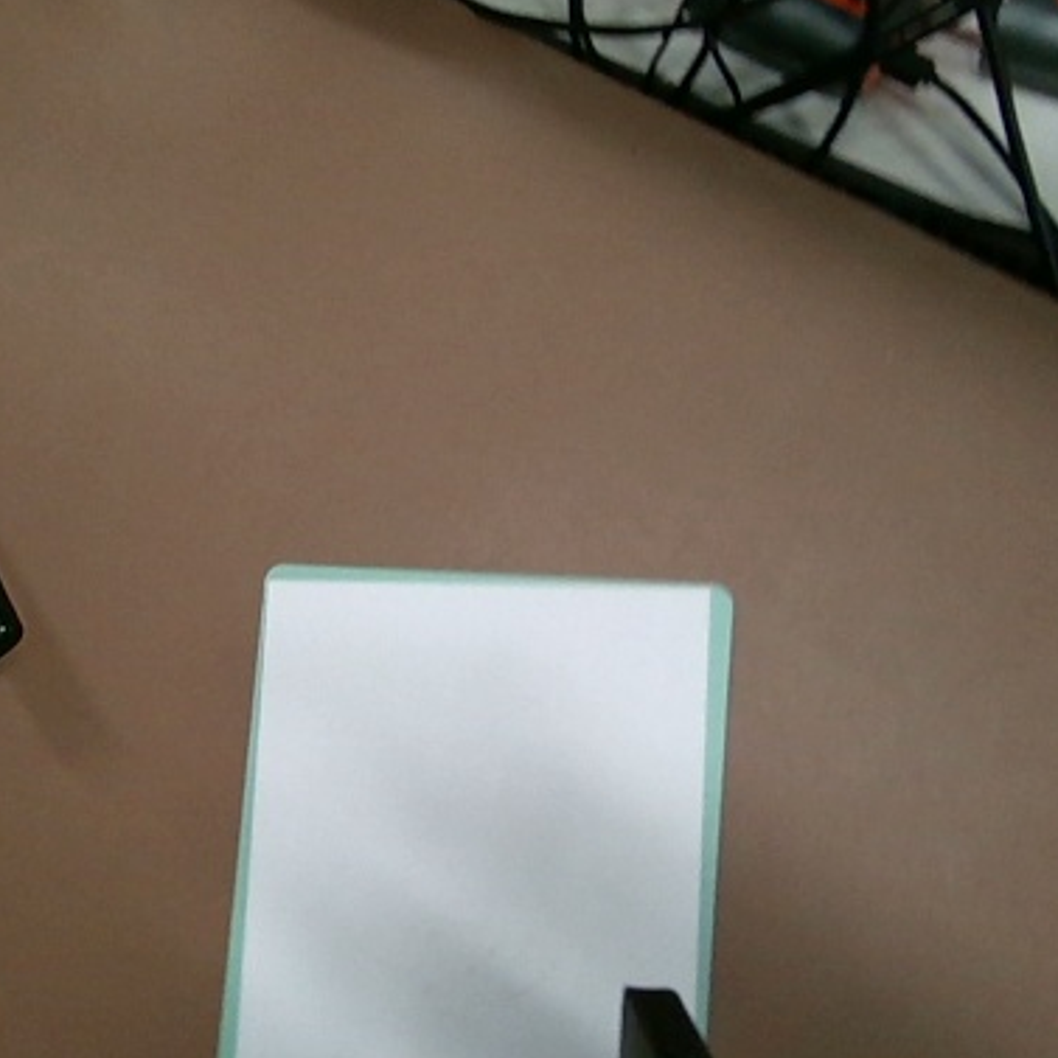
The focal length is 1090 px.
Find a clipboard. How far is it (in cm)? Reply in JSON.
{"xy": [484, 773], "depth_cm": 49.8}
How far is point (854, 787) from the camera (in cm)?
45.3
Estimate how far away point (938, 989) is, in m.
0.435
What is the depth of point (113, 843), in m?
0.550
